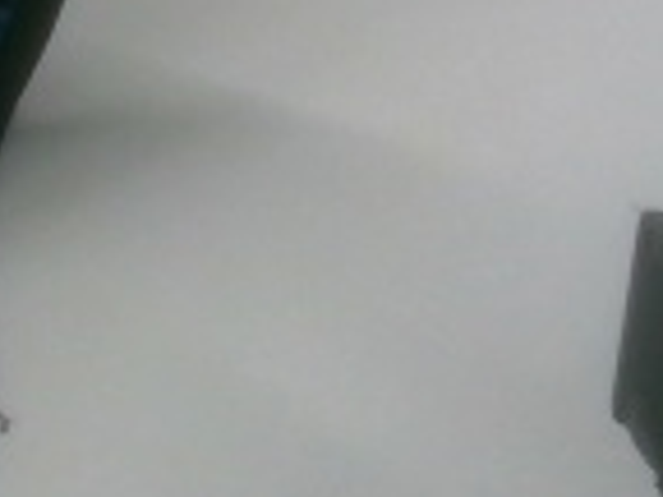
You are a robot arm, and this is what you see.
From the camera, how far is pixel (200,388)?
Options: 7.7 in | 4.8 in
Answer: 7.7 in
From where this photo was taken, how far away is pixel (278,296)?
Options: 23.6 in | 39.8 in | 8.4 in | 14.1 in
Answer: 8.4 in
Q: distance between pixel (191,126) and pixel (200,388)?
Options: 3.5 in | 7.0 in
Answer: 3.5 in
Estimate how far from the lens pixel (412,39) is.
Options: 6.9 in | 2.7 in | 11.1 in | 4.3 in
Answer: 11.1 in
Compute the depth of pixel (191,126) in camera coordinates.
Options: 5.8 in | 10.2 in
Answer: 10.2 in
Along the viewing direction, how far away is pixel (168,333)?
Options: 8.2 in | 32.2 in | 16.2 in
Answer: 8.2 in
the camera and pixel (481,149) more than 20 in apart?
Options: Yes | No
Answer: No
